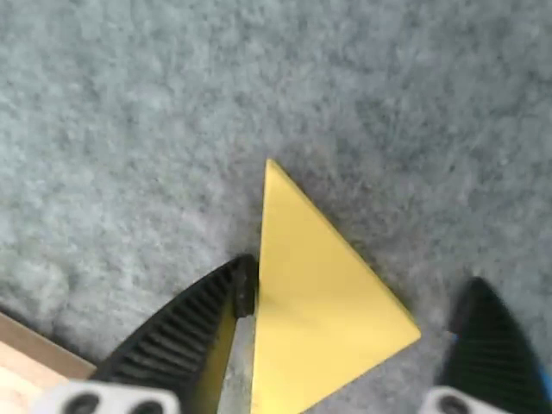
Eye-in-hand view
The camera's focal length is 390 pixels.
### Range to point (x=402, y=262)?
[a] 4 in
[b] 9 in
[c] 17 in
a

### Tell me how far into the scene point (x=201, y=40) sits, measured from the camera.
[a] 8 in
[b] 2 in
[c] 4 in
c

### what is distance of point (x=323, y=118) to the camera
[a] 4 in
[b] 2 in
a

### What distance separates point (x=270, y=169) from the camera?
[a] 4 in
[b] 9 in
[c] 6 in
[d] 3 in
a

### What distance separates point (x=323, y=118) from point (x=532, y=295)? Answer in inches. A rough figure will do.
3 in

